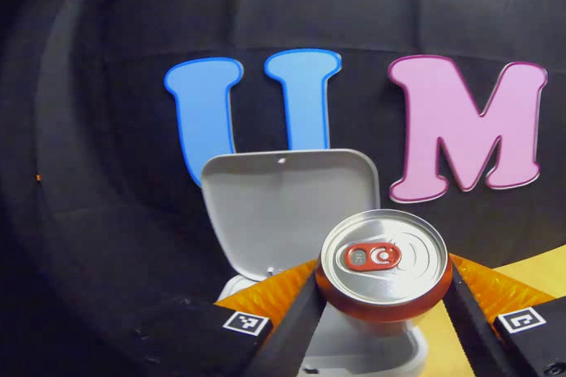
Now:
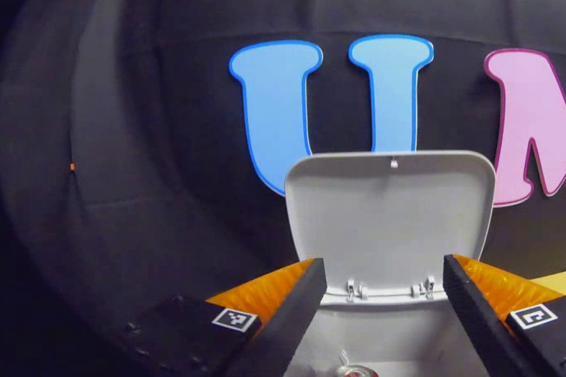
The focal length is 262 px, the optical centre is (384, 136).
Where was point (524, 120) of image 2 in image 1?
[430, 121]
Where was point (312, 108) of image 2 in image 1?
[235, 118]
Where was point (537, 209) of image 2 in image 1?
[457, 203]
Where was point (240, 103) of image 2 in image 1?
[174, 115]
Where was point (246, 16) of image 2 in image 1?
[180, 34]
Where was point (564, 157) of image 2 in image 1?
[477, 154]
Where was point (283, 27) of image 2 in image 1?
[210, 45]
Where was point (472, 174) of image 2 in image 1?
[353, 169]
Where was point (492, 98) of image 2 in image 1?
[398, 102]
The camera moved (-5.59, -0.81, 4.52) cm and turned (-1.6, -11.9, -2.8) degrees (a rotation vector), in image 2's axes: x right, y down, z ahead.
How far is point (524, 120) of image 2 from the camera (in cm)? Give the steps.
In image 1: (430, 121)
Lens distortion: too large to triangulate
Depth ≈ 41.6 cm
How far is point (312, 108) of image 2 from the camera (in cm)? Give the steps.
In image 1: (235, 118)
Lens distortion: too large to triangulate
Depth ≈ 41.5 cm
